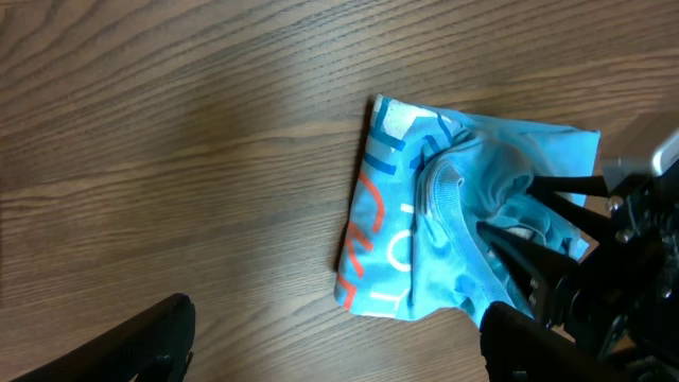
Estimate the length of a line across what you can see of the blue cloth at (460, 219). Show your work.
True size: about 20.4 cm
Edge pixels: (352, 202), (580, 239)
Apparent size = sqrt((580 - 352)^2 + (239 - 202)^2) = 231 px
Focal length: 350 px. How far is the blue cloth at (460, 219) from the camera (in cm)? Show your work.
Distance = focal length * true size / apparent size = 350 * 20.4 / 231 = 30.9 cm
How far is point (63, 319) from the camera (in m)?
0.31
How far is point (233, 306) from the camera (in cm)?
33.1
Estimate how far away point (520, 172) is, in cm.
28.5
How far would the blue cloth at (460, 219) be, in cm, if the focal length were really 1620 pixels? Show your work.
Distance = focal length * true size / apparent size = 1620 * 20.4 / 231 = 143.1 cm
